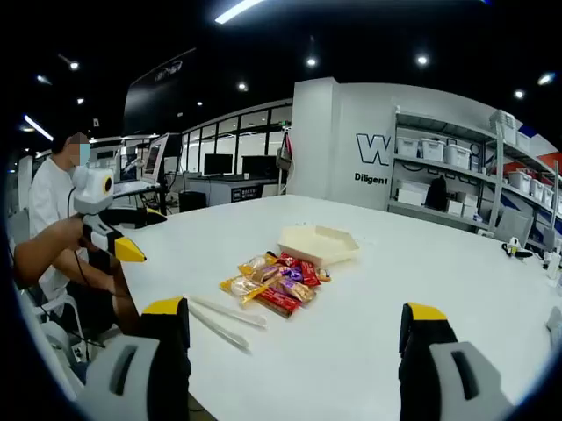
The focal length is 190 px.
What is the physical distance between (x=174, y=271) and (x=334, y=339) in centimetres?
31.5

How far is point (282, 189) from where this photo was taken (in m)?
2.90

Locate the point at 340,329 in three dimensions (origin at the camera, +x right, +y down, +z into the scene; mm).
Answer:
(67, 152, 218)

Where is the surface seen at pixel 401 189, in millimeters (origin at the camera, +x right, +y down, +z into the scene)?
(1356, -373, 1986)

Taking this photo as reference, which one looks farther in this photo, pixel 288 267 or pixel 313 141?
pixel 313 141

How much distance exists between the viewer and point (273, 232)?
1.879ft

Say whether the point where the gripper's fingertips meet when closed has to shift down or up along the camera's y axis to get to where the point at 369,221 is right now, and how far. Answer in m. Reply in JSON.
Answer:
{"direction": "up", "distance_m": 0.048}

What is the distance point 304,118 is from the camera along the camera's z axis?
2.56 meters

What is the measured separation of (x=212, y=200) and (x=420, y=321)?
105.72 inches

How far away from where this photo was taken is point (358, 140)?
96.65 inches

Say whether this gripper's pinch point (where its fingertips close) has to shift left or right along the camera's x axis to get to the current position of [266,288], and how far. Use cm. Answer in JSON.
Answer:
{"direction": "left", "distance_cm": 5.2}

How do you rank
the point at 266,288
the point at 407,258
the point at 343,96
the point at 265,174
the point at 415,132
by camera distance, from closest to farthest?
the point at 266,288 < the point at 407,258 < the point at 415,132 < the point at 343,96 < the point at 265,174

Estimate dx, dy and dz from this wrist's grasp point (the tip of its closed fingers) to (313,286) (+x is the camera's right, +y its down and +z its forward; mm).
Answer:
(25, 60, 177)

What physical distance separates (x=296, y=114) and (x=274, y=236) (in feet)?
8.86

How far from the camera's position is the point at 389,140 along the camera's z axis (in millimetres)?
2224

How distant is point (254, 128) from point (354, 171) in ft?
8.38

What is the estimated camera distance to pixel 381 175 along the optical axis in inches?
94.45

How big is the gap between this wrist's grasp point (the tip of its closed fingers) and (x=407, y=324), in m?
0.07

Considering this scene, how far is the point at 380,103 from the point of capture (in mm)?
2142

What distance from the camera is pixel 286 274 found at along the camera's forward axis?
1.116 feet

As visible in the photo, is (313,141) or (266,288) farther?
(313,141)

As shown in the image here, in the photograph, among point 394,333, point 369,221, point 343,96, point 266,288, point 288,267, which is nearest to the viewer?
point 394,333

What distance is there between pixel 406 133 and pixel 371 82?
102.0 centimetres

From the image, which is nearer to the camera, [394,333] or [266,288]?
[394,333]

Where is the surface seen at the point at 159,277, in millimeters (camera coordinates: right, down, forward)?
(-257, 112, 277)

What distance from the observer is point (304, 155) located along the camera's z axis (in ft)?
8.82

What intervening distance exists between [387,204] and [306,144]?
1494mm
